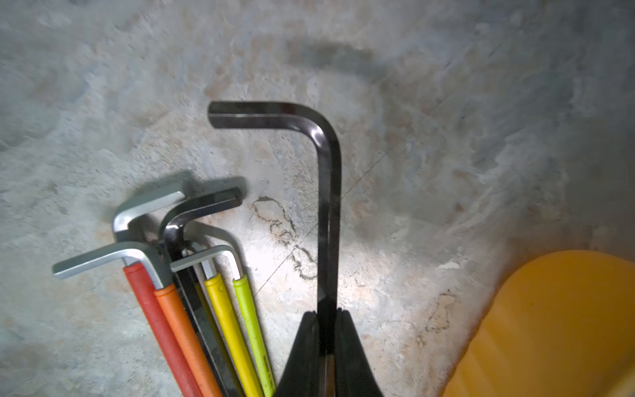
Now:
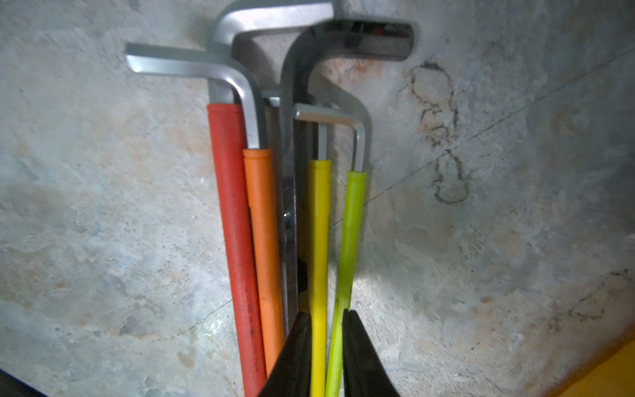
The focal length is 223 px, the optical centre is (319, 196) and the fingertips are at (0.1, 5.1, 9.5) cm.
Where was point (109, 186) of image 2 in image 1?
[77, 330]
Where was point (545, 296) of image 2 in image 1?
[404, 322]
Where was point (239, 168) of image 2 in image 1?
[156, 302]
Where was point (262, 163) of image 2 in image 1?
[169, 296]
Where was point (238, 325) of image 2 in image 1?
out of view
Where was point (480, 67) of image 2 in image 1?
[295, 191]
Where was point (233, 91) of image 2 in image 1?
[135, 258]
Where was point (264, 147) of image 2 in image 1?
[167, 285]
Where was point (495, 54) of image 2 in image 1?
[300, 181]
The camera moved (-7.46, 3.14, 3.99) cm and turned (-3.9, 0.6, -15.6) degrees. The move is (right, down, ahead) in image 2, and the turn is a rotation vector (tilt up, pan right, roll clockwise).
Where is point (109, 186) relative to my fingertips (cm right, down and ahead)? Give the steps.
Same point in image 1: (77, 330)
Lens distortion: small, but non-square pixels can throw off triangulation
Depth ≈ 11.2 cm
Right of the camera = (x - centre x) · depth / focal length = (109 - 319) · 11.2 / 223 = -10.5 cm
Down from the camera = (y - centre y) · depth / focal length = (186 - 196) · 11.2 / 223 = -0.5 cm
From the fingertips = (right, down, depth) - fingertips = (-10.5, -0.5, 11.2) - (0.1, 5.1, 9.5) = (-10.6, -5.6, 1.7) cm
If I closed now, would that point be between the fingertips? no
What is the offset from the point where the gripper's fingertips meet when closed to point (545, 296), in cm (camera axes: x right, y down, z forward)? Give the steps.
Same point in image 1: (404, 322)
Lens distortion: small
With the camera's turn undone = (404, 322) rotated by (3.9, -0.6, 15.6) degrees = (365, 319)
Parallax in x = 365 - 545 = -180 px
Pixels from centre = 365 - 319 = 46 px
Depth = (focal length · move right - pixels from centre · move ahead) / parallax = (223 · (-7.46) - 46 · 3.99) / (-180) = (-1663.58 - 183.54) / (-180) = -1847.12 / (-180) = 10.3 cm
Right of the camera ≈ 10.5 cm
Down from the camera ≈ 4.3 cm
From the fingertips = (right, down, depth) - fingertips = (10.5, 4.3, 10.3) - (0.1, 5.1, 9.5) = (10.4, -0.8, 0.8) cm
If I closed now, would that point be between the fingertips? no
